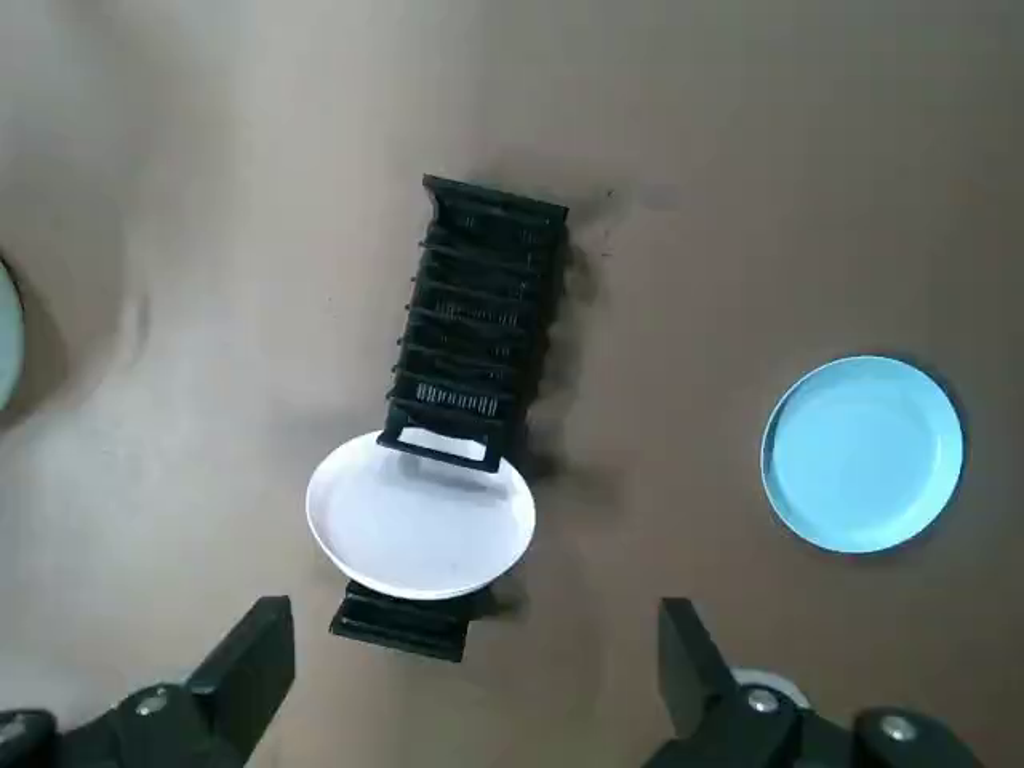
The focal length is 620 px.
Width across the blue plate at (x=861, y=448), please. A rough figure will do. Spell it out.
eighteen centimetres
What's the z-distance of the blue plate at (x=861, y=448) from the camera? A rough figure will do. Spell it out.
fifty-eight centimetres
